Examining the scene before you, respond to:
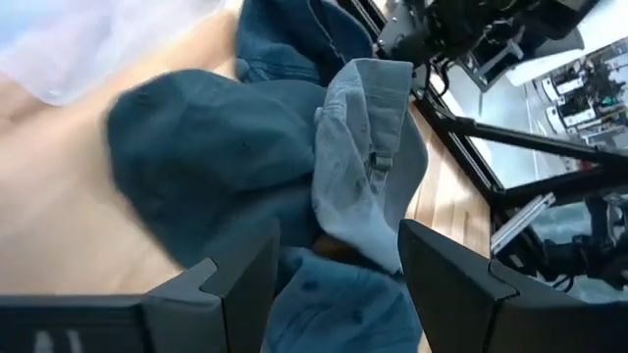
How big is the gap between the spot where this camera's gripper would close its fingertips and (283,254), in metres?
0.14

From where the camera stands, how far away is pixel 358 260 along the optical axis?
254 mm

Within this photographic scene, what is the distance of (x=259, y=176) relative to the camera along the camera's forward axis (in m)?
0.23

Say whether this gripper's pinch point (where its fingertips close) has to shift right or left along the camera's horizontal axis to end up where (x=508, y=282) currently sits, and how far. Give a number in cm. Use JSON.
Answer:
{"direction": "right", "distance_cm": 2.9}

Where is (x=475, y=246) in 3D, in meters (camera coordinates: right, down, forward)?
(0.282, 0.119, 0.559)

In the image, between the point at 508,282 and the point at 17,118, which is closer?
the point at 508,282

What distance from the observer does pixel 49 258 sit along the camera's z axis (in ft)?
0.59

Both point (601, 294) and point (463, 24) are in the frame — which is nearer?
point (463, 24)

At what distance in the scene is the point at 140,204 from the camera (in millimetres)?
209

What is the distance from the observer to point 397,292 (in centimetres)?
24.7

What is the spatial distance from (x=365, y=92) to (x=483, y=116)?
3829mm

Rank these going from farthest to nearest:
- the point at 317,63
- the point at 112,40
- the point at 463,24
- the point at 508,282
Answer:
1. the point at 463,24
2. the point at 317,63
3. the point at 112,40
4. the point at 508,282

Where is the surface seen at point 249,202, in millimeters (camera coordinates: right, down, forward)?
(-49, 17, 237)

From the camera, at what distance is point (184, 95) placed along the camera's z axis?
19.5cm

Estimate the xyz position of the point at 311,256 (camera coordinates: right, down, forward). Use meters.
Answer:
(-0.003, 0.053, 0.217)

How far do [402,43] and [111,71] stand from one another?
43.6 centimetres

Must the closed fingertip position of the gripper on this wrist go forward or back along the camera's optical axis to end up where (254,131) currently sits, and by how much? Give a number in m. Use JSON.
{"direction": "forward", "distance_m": 0.109}

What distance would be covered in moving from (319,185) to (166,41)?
182mm

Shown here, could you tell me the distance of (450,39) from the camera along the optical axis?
473 mm

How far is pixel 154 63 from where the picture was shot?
0.26 meters

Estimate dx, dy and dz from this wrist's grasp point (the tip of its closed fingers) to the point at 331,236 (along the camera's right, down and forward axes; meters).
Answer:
(0.002, 0.028, 0.152)

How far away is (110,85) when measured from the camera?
23.0cm

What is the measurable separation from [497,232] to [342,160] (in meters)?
0.50

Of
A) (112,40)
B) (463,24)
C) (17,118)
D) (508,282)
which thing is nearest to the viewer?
(508,282)

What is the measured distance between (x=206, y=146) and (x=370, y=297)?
0.16 metres

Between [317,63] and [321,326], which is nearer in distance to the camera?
[321,326]

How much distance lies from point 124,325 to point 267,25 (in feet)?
1.21
